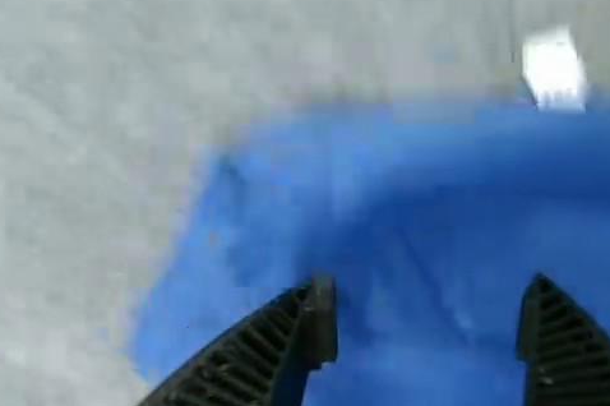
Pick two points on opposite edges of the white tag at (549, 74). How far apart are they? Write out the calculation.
True span ≈ 1.7 cm
Edge pixels: (526, 82), (582, 63)
Apparent span = √((582 - 526)² + (82 - 63)²) = 59 px
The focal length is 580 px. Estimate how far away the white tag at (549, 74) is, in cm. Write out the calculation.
Depth = focal length · true span / apparent span = 580 · 1.7 / 59 = 16.7 cm
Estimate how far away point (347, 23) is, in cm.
16.3
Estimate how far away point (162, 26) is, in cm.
16.1
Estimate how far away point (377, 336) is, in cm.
16.3
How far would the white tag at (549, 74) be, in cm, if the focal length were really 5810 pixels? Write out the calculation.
Depth = focal length · true span / apparent span = 5810 · 1.7 / 59 = 167.4 cm
